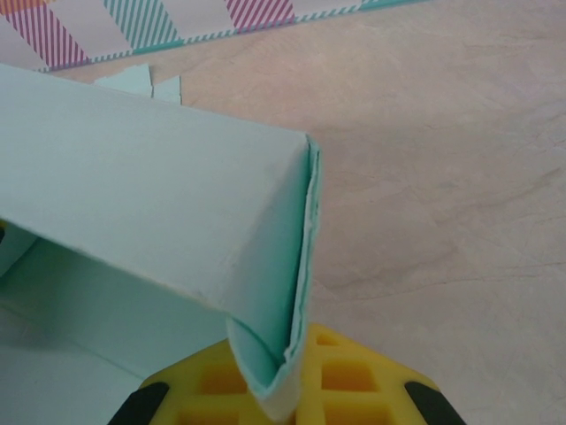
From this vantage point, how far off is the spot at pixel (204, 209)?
about 7.4cm
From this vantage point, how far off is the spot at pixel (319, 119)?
about 33.3cm
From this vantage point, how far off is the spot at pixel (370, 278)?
about 23.8cm
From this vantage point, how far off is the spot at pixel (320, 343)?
about 7.9cm
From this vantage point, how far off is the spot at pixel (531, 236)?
about 22.4cm
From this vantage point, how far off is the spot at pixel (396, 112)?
about 31.1cm
